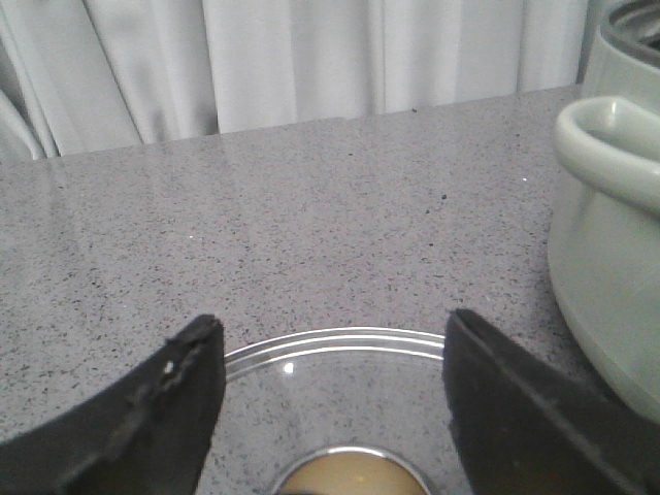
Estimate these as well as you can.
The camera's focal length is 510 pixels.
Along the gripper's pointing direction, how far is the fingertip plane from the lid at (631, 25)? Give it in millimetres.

127

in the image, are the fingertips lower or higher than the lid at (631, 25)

lower

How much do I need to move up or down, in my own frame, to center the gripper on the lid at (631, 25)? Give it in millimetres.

up: 76

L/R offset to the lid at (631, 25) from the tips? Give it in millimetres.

right: 126

